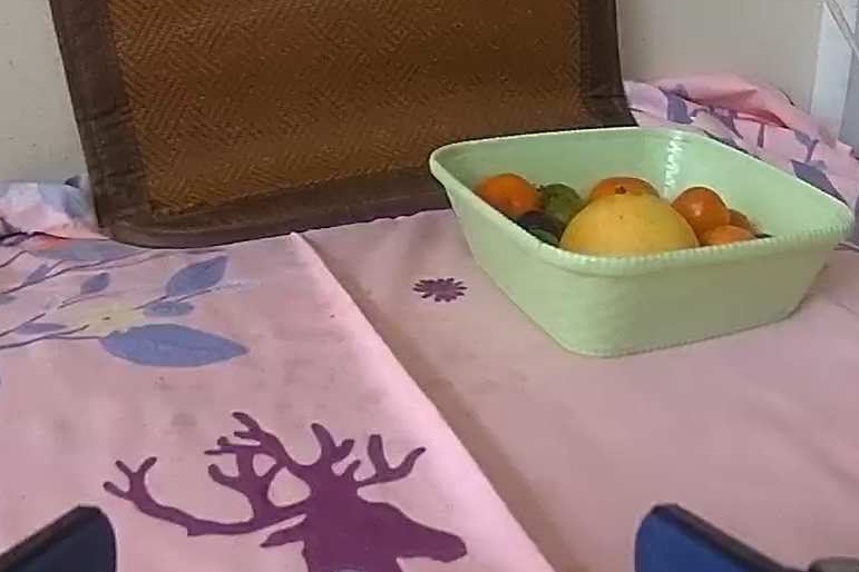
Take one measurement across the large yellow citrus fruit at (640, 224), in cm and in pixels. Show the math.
Real size ≈ 5.2 cm
Opposite edges: (569, 224), (689, 224)
Apparent size = 689 - 569 = 120 px
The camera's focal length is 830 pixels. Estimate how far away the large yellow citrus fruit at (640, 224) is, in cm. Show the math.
Depth = focal length × real size / apparent size = 830 × 5.2 / 120 = 36.0 cm
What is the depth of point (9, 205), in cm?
50.1
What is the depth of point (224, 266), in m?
0.45
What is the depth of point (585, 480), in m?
0.28
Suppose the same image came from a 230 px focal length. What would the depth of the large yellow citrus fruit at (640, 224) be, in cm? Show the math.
Depth = focal length × real size / apparent size = 230 × 5.2 / 120 = 10.0 cm
